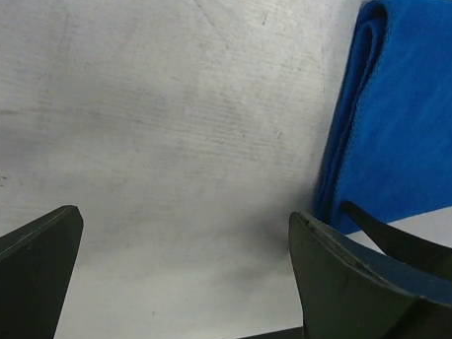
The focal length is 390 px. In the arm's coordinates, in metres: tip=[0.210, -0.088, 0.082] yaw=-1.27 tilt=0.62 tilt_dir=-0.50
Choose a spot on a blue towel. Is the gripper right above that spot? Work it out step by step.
Blue towel: at (420, 140)
Going straight down, the gripper lands at: (127, 152)
Gap right in the picture ≈ 0.232 m
Gap up in the picture ≈ -0.030 m (measured parallel to the ground, though from here the point appears above the landing spot)
Picture right, in the arm's axes = (cos(yaw), sin(yaw)) = (cos(-1.27), sin(-1.27)) = (0.296, -0.955)
Picture up, in the arm's axes = (-sin(yaw), cos(yaw)) = (0.955, 0.296)
Move = gap right * picture right + gap up * picture up = 0.232 * (0.296, -0.955) + (-0.030) * (0.955, 0.296) = (0.040, -0.230) m
Target = tip + move = (0.210, -0.088) + (0.040, -0.230) = (0.250, -0.318) m
Length of the move = sqrt(0.040^2 + (-0.230)^2) = 0.233 m
Lined up (within 0.02 m)? 0.233 >= 0.02, so no
